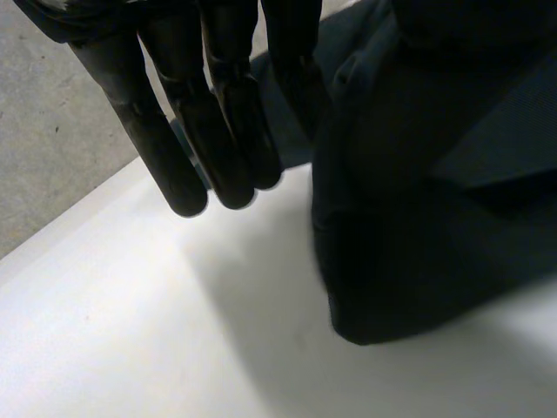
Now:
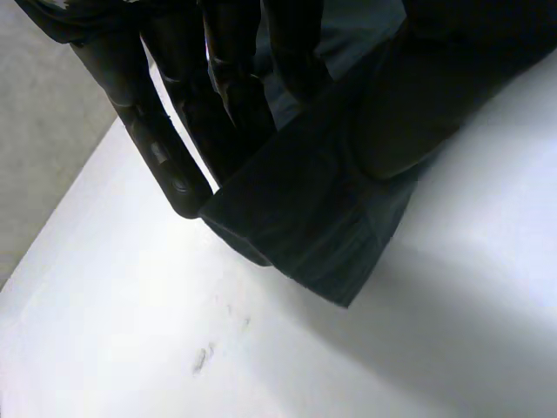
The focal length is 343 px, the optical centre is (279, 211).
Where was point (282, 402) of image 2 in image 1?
out of view
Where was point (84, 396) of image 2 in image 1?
out of view
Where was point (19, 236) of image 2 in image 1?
out of view
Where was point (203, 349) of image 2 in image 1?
out of view
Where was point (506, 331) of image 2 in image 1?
out of view
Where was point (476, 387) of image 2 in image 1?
out of view
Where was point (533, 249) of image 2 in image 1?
out of view
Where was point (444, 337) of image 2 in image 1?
out of view
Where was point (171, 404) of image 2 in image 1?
out of view
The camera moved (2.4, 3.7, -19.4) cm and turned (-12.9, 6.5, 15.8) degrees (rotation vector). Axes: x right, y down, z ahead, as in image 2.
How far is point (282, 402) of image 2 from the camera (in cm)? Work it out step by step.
In image 1: out of view, so can't triangulate
Estimated depth ≈ 21.7 cm
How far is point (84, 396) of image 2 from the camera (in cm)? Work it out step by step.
In image 1: out of view, so can't triangulate
Estimated depth ≈ 33.9 cm
